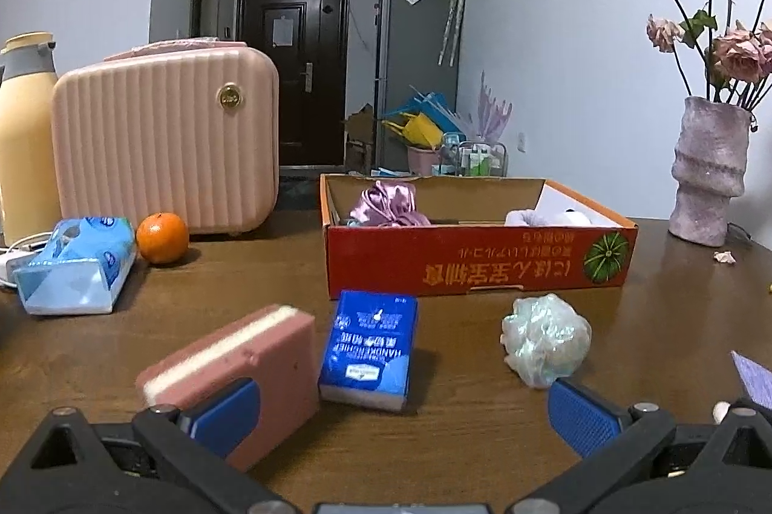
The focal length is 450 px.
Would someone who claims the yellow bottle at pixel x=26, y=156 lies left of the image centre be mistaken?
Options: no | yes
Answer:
no
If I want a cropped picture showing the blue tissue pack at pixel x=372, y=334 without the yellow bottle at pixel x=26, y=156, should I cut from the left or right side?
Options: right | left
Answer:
left
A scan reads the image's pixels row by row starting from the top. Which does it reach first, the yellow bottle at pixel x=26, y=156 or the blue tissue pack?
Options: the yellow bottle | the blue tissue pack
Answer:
the yellow bottle
